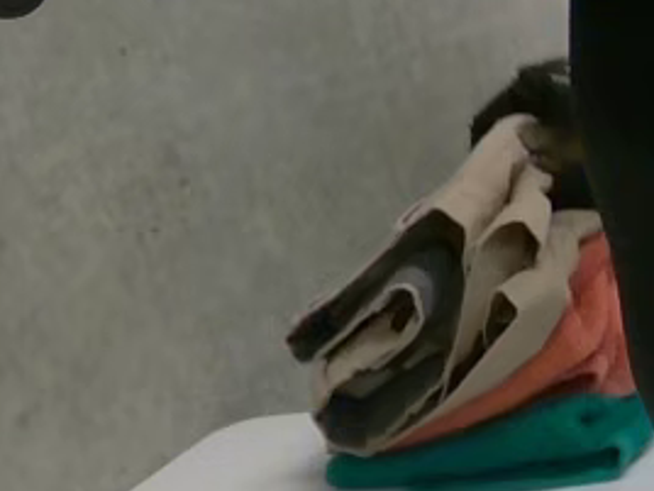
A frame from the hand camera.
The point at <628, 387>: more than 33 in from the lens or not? No
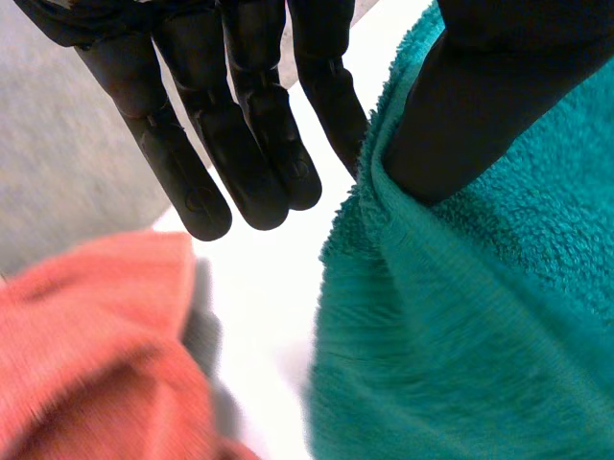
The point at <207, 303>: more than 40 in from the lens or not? No
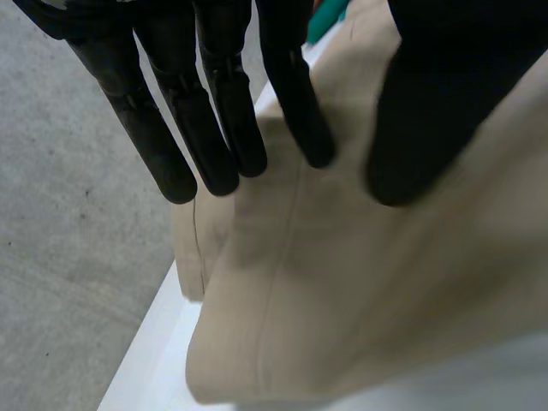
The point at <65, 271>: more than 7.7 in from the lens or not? Yes
